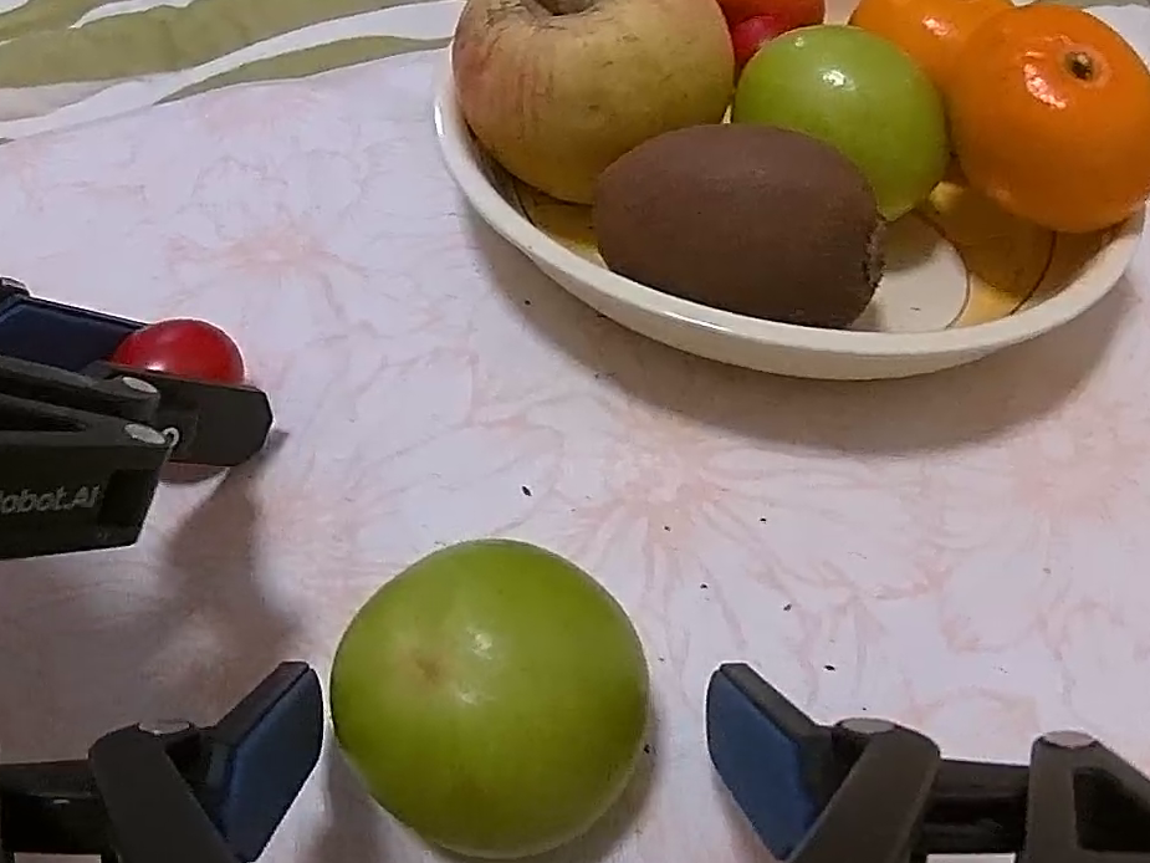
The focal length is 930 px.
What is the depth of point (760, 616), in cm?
18.5
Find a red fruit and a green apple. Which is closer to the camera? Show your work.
Red fruit: at (193, 350), depth ≈ 20.9 cm
Green apple: at (490, 682), depth ≈ 13.5 cm
Compare the depths: 13.5 < 20.9
Closer: green apple
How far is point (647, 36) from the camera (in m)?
0.200
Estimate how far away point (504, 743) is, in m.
0.133
